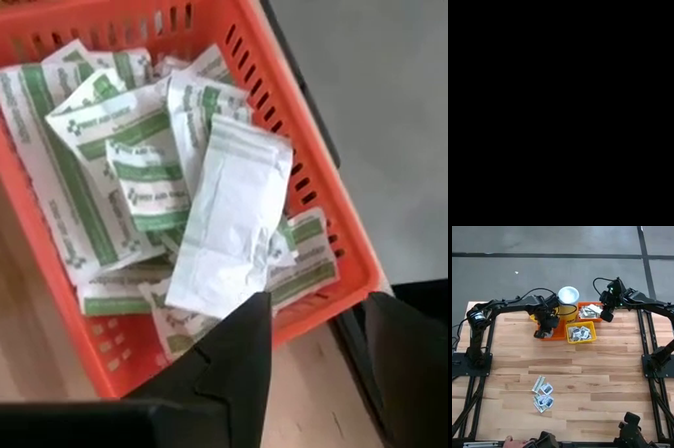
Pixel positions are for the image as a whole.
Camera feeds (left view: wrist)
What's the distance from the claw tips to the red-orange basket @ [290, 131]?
Approximately 0.097 metres.
